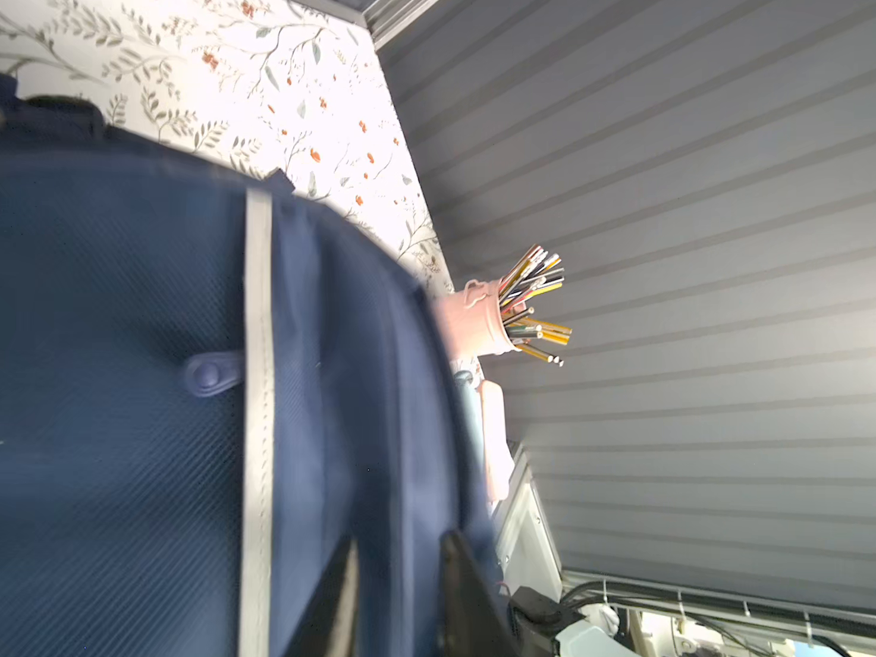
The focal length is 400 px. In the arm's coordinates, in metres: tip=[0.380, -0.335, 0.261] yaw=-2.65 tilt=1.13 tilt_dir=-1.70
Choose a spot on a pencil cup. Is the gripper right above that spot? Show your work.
Pencil cup: at (465, 312)
Spot straight below the gripper: (316, 548)
Error right in the image ≈ 0.356 m
Error up in the image ≈ 0.213 m
Image right, in the arm's axes = (cos(yaw), sin(yaw)) = (cos(-2.65), sin(-2.65)) = (-0.882, -0.472)
Image up, in the arm's axes = (-sin(yaw), cos(yaw)) = (0.472, -0.882)
Move = error right · image right + error up · image up = 0.356 · (-0.882, -0.472) + 0.213 · (0.472, -0.882) = (-0.213, -0.356) m
Goal = tip + move = (0.380, -0.335) + (-0.213, -0.356) = (0.167, -0.691) m
Length of the move = √((-0.213)² + (-0.356)²) = 0.415 m
Lined up (within 0.02 m)? 0.415 ≥ 0.02, so no
